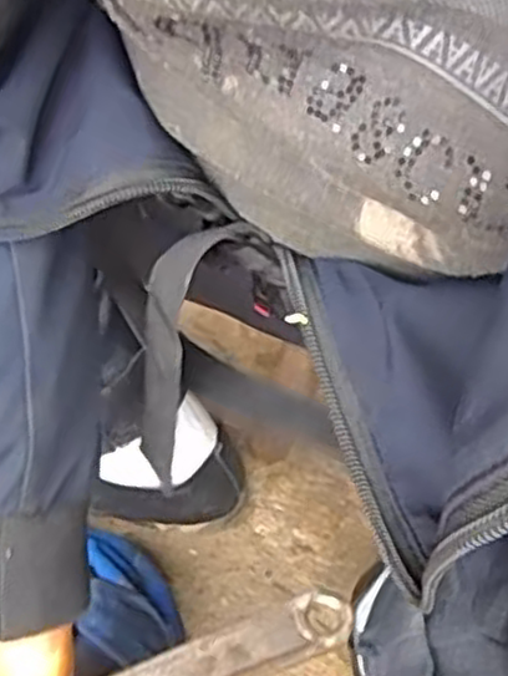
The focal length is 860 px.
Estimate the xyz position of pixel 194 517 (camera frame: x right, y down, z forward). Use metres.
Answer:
(-0.042, 0.128, 0.601)

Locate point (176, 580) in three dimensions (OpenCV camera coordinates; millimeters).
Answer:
(-56, 175, 603)

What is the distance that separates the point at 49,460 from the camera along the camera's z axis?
0.969 ft

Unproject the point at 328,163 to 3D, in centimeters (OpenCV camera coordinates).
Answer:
(1.6, -3.8, 20.1)

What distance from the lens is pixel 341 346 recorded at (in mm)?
265

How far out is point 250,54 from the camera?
0.203 m

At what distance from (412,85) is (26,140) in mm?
131

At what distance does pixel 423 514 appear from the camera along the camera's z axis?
23.8cm

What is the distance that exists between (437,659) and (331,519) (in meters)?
0.230

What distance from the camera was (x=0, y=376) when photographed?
0.928 feet

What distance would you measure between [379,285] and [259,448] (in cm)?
42.3

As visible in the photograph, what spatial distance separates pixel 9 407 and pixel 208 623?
34.5 centimetres

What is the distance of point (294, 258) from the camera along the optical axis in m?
0.286

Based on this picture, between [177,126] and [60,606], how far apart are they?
0.174m

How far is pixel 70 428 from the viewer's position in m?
0.305

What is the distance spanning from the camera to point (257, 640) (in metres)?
0.393

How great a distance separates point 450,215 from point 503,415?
59 mm

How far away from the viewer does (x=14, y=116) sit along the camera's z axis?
0.864 ft
